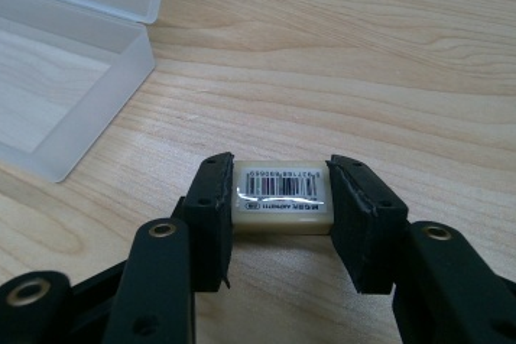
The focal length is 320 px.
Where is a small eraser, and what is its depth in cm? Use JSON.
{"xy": [282, 195], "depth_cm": 9.2}
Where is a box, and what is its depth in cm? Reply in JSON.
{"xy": [52, 58], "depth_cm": 14.8}
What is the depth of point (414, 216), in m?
0.112
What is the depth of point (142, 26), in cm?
13.0
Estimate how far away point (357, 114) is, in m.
0.133
